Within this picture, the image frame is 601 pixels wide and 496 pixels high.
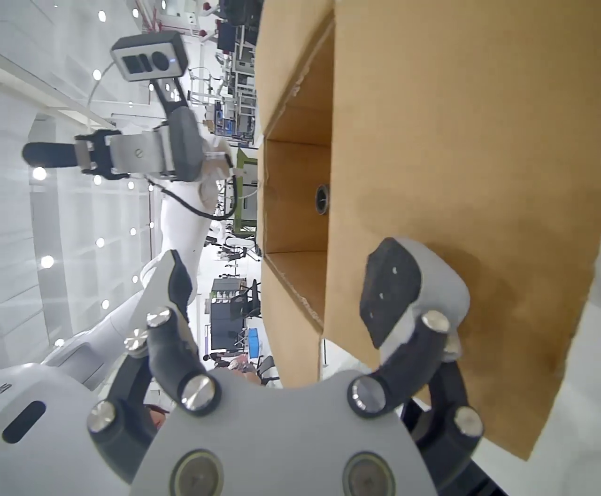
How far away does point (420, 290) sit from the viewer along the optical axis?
7.5 cm

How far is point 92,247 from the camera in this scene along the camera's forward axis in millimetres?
4523

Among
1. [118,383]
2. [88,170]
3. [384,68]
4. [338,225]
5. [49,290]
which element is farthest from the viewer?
[49,290]

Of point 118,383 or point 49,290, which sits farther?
point 49,290

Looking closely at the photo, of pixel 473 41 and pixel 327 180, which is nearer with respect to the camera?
pixel 473 41

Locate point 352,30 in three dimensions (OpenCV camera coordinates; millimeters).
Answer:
(37, -130, 129)

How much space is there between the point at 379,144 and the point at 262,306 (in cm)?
37.2

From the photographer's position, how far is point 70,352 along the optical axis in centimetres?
40.7

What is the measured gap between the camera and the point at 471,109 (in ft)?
0.27

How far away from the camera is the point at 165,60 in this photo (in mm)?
206

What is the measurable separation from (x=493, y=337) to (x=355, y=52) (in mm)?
165

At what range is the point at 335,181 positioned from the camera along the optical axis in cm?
15.4

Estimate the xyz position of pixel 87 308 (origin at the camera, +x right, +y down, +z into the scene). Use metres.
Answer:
(-4.279, 1.403, 4.401)

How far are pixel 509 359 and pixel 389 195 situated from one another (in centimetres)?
8.5

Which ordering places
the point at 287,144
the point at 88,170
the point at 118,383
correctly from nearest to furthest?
the point at 118,383
the point at 88,170
the point at 287,144

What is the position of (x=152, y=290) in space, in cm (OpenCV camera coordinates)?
(-5.9, 2.1, 9.3)

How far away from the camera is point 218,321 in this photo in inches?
174.93

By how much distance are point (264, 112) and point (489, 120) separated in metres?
0.36

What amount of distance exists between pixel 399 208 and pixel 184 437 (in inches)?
4.70

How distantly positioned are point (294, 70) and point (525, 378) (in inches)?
10.58

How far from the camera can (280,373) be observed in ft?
0.97

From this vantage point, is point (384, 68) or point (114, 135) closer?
point (384, 68)

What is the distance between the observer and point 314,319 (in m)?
0.20
